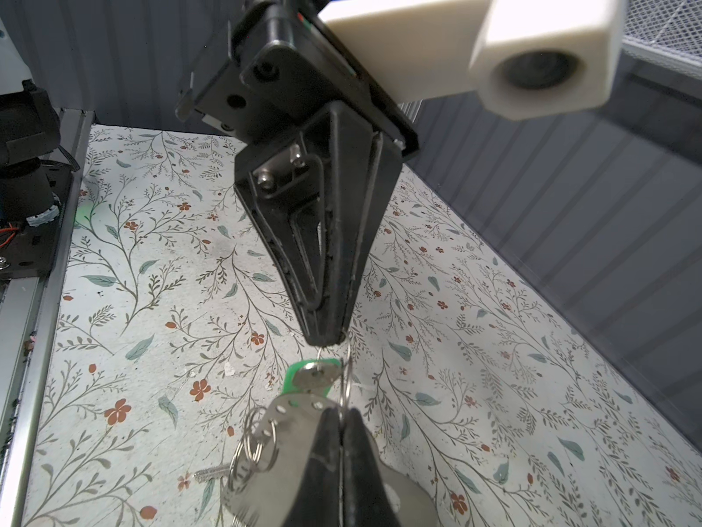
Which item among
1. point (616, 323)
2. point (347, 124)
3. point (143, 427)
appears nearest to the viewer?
point (347, 124)

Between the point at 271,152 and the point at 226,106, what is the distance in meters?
0.022

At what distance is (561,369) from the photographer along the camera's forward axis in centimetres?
45.7

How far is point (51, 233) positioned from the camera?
0.334 metres

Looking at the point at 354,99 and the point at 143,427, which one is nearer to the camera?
the point at 354,99

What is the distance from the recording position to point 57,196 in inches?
14.88

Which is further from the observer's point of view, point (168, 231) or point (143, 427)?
point (168, 231)

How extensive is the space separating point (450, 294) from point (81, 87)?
752 millimetres

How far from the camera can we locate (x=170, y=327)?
0.313 m

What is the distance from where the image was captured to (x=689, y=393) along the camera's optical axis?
0.458 m

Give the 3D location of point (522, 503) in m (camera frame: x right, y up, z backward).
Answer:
(0.171, -0.224, -0.305)

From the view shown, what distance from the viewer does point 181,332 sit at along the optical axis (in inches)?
12.33

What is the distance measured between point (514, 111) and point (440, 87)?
0.034 m

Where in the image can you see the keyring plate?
(288, 424)

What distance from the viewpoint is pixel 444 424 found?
33.7 cm

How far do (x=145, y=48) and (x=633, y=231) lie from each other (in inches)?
35.30

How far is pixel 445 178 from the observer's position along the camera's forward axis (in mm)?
795

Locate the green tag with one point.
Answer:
(297, 379)

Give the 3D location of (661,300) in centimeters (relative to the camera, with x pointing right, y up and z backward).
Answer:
(47.8, -5.3, -47.1)
